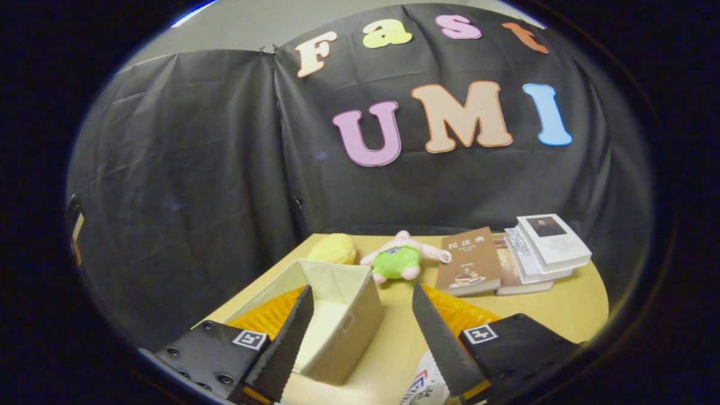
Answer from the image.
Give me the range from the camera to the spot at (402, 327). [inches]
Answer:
~13.8 in.
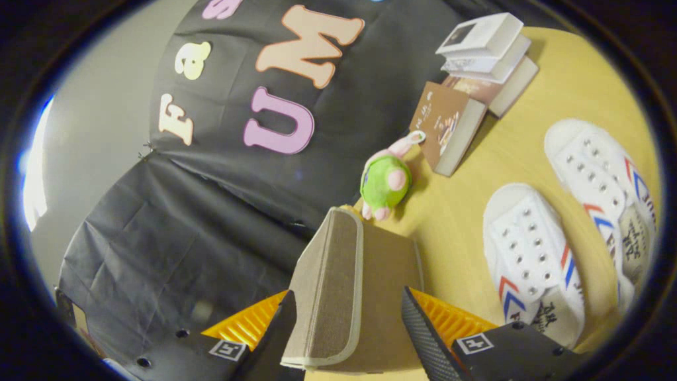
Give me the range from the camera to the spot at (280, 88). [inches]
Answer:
~30.5 in.
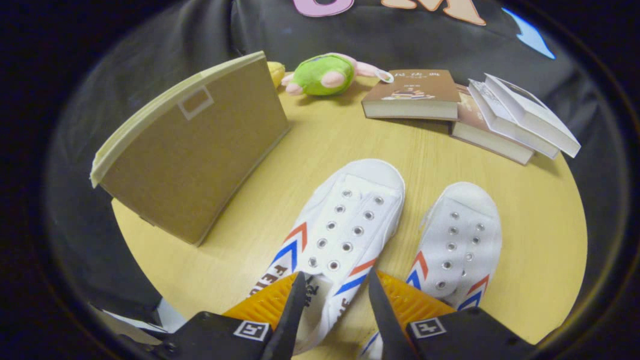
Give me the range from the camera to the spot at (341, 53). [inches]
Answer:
~25.7 in.
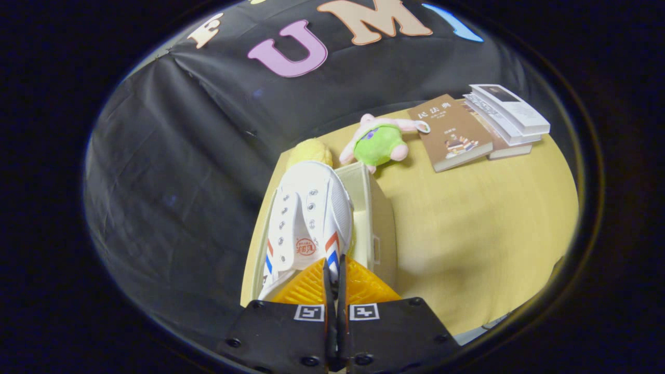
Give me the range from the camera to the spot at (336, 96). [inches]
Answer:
~25.4 in.
